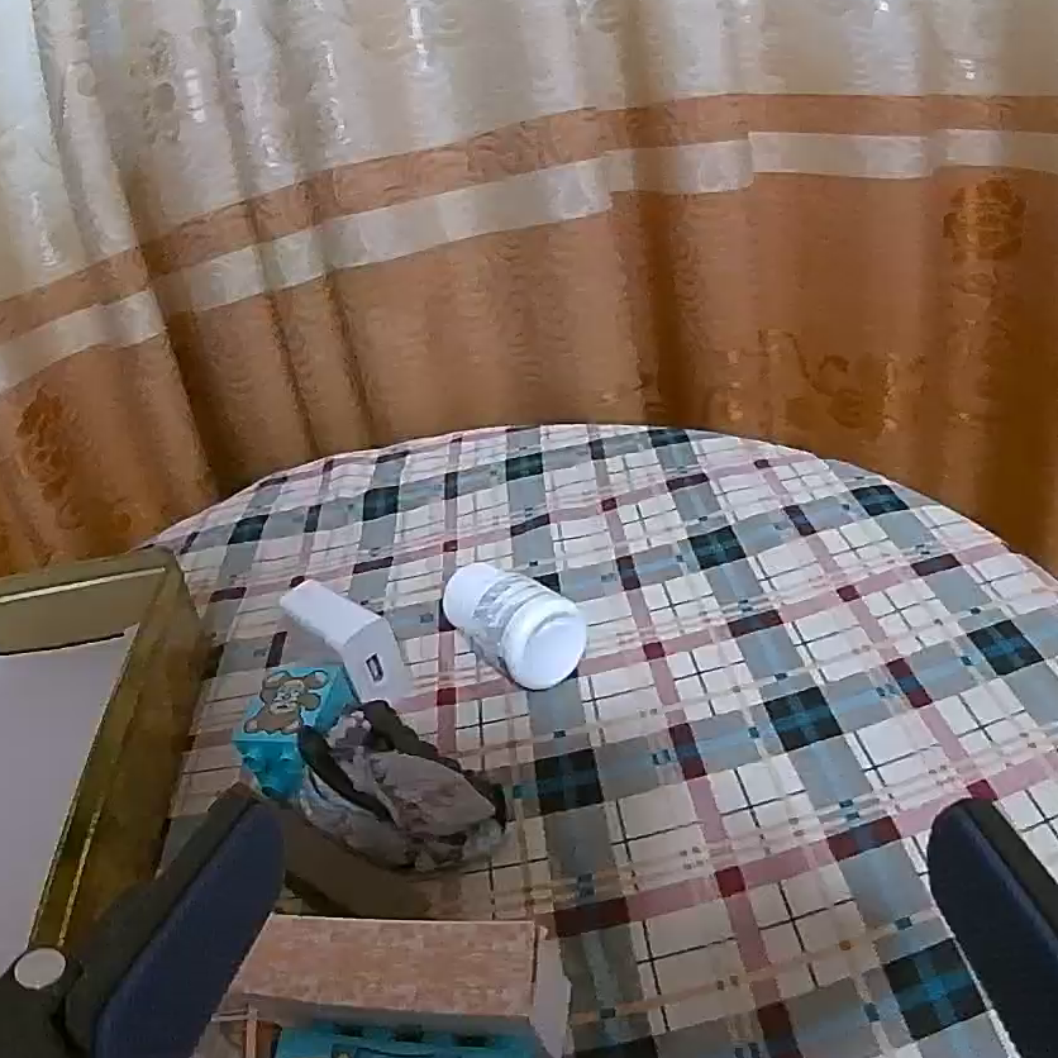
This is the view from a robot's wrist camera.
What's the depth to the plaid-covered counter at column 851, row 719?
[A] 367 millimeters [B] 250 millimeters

[B]

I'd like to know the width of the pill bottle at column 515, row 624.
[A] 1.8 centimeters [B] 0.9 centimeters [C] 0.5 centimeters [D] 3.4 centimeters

[D]

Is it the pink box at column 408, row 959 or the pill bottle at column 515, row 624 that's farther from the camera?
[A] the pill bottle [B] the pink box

[A]

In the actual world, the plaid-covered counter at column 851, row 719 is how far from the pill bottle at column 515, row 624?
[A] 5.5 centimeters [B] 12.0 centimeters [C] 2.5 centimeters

[B]

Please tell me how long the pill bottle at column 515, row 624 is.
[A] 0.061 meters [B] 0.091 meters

[A]

